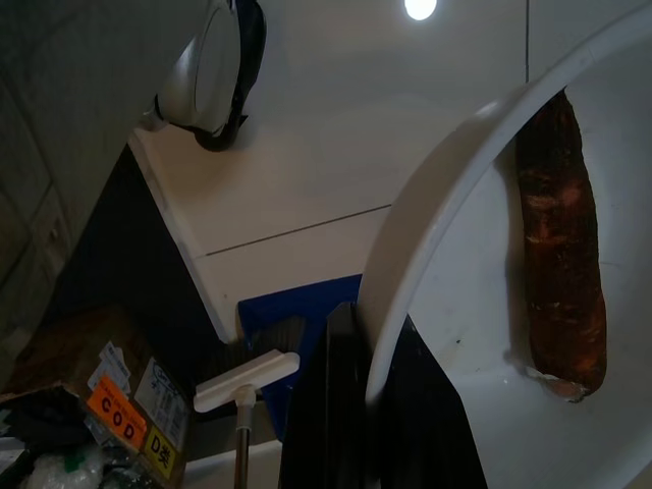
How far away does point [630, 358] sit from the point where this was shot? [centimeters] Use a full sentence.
The camera is separated from point [630, 358] by 14.8 centimeters.
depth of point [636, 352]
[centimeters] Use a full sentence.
The z-distance from the camera to point [636, 352] is 14.8 centimeters.
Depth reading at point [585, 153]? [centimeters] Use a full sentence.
Seen from the camera, point [585, 153] lies at a depth of 12.4 centimeters.
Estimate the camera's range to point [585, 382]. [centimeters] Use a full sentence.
Along the camera's viewing axis, point [585, 382] is 13.3 centimeters out.
